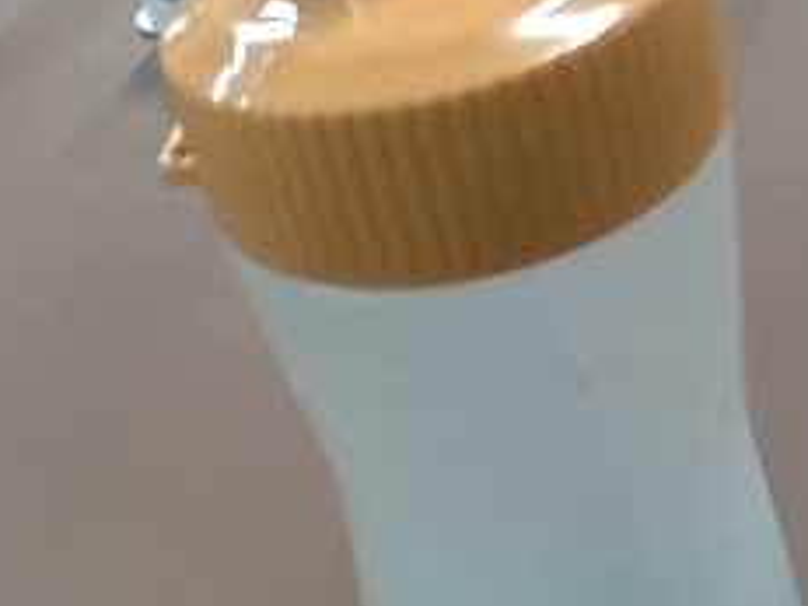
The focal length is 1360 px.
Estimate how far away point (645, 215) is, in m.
0.115
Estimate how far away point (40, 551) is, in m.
0.312
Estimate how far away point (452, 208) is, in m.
0.110
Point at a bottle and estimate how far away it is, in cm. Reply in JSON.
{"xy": [452, 85], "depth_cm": 10.4}
